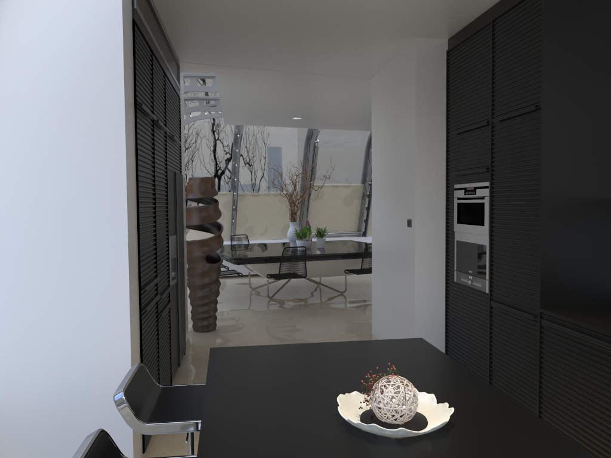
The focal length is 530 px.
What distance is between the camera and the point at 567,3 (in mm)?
3154

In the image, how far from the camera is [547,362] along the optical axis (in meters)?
3.16

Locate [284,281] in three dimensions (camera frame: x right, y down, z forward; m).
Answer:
(-0.41, 1.02, 10.21)

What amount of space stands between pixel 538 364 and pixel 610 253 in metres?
0.82

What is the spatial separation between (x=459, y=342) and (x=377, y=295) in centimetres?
158

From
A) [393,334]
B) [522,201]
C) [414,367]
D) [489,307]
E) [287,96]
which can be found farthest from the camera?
[287,96]

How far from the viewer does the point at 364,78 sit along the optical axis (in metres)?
5.93

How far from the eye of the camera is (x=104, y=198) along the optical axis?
9.02 ft

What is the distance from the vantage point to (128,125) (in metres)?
2.83

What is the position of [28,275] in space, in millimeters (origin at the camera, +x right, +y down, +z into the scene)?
(-1423, 238, 2723)

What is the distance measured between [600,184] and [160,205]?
9.63 ft

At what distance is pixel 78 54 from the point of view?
106 inches

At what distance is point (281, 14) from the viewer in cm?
389

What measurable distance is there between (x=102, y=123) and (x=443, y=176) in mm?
2907

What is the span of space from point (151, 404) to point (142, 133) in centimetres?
178

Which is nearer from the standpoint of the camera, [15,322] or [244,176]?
[15,322]

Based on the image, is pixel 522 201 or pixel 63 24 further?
pixel 522 201

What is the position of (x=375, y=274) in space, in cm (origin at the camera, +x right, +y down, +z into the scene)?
(78, 51, 591)

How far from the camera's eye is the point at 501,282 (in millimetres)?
3681

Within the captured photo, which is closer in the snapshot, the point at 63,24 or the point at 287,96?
the point at 63,24

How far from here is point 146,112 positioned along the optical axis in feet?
10.9

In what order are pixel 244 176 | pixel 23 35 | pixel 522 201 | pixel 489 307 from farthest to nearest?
1. pixel 244 176
2. pixel 489 307
3. pixel 522 201
4. pixel 23 35

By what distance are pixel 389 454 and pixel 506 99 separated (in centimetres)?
290
